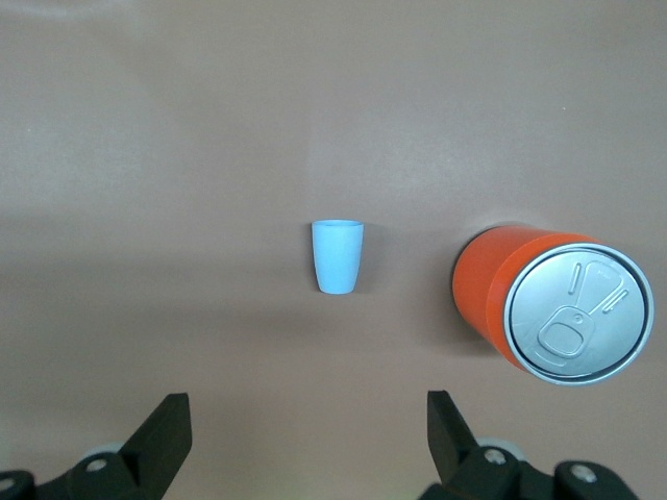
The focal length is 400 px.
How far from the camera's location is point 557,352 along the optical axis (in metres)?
0.461

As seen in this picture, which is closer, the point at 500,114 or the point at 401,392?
the point at 500,114

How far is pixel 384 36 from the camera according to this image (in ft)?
2.034

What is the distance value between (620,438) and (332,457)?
1.619 feet

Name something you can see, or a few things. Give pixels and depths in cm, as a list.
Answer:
- large orange can [541,301]: 45.4 cm
- small light-blue cup [338,257]: 59.9 cm

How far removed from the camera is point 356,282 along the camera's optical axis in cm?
67.1

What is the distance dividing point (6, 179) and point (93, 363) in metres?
0.345

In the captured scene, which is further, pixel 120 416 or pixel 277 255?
pixel 120 416

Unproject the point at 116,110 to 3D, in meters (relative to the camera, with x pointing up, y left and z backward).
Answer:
(0.230, 0.359, -0.653)

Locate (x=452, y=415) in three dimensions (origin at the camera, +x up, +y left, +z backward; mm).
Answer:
(-54, -39, -132)

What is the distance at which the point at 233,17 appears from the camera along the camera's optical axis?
62.7 cm

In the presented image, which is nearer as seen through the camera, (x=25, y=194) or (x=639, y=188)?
(x=639, y=188)

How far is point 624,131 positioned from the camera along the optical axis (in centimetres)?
62.0

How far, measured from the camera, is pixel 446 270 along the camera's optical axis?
0.661 m

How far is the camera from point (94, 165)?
2.185 feet

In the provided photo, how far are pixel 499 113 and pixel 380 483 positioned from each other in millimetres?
660

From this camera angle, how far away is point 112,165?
665 mm

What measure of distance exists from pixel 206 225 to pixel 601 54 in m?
0.674
